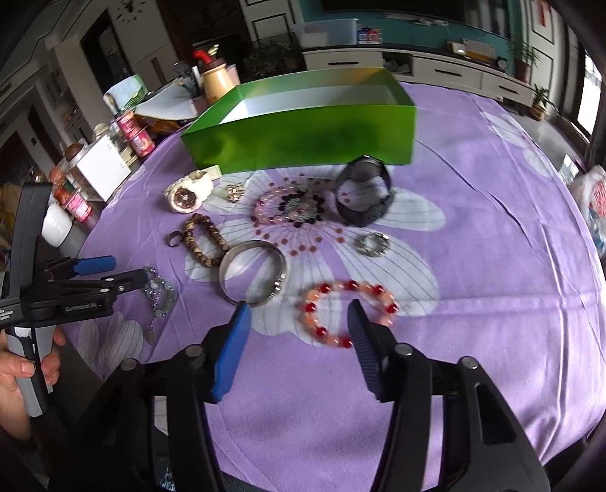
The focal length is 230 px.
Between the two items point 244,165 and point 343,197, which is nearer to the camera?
point 343,197

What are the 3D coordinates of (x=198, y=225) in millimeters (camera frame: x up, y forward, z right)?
(23, 243, -113)

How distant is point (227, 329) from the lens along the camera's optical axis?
90 mm

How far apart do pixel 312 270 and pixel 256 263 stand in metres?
0.049

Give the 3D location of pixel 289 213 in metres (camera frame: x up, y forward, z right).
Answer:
(0.031, 0.220, -0.010)

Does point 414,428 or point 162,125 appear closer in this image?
point 414,428

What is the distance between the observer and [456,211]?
18.5cm

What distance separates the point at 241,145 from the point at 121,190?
0.311 meters

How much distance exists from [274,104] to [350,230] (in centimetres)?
32.6

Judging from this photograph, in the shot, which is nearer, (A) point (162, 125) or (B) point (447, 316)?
(B) point (447, 316)

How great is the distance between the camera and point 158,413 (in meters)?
0.120

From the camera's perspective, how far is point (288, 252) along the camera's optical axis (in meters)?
0.197

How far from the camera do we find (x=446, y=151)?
0.239 meters

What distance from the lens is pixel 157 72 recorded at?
1798 millimetres

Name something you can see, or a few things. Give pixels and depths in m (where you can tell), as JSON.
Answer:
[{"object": "silver bangle", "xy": [254, 273]}, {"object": "open green box", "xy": [303, 140], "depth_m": 0.233}, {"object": "pink bracelet", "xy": [288, 206]}, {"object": "red bead bracelet", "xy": [350, 285]}, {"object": "black band", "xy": [364, 197]}]

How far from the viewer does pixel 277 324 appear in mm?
161

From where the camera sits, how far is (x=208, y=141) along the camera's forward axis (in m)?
0.246

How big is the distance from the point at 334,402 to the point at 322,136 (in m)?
0.236
